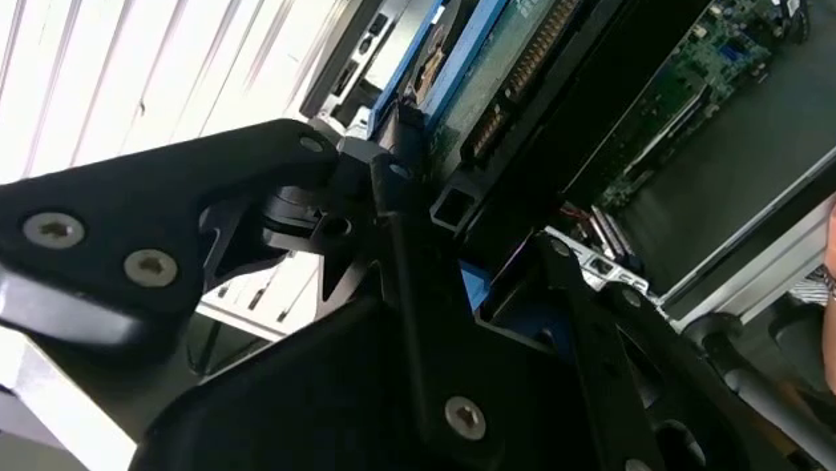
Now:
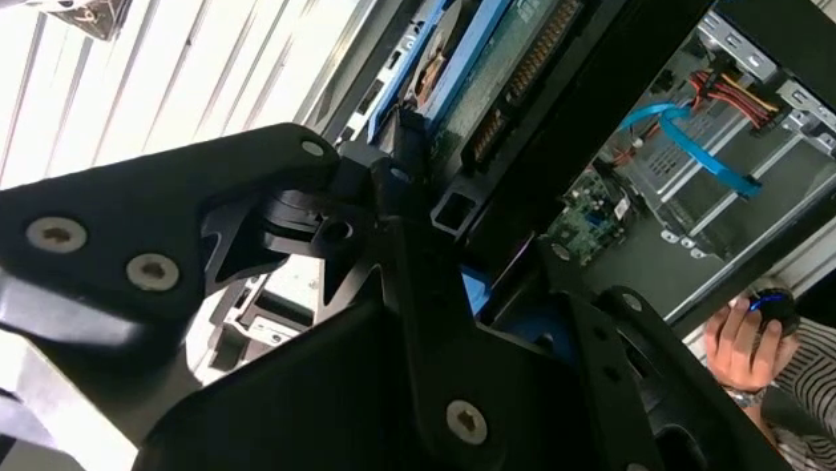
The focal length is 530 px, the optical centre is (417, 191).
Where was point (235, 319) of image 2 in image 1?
[333, 113]
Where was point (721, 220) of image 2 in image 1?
out of view
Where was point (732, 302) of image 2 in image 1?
out of view
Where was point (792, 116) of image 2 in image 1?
out of view
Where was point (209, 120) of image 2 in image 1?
out of view
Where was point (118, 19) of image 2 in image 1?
out of view
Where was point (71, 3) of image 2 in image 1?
out of view
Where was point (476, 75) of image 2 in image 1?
moved
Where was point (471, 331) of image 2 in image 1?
on the gripper
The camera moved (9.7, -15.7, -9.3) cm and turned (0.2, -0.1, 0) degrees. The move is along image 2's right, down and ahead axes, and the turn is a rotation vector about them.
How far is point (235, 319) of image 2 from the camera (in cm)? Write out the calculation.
Same point in image 1: (333, 113)
Lens distortion: small
Without the rotation = (333, 113) rotated by (-0.2, 0.1, 0) degrees = (334, 115)
Parallax in y = 115 - 319 = -204 px
Pixels from centre = 115 - 191 = -76 px
Depth = (focal length * move down - pixels from centre * move ahead) / parallax = (530 * (-15.7) - (-76) * (-9.3)) / (-204) = (-8321 - 706.8) / (-204) = -9027.8 / (-204) = 44.3 cm
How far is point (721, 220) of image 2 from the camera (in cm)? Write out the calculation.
Same point in image 1: out of view, so can't triangulate
Depth: about 48.2 cm
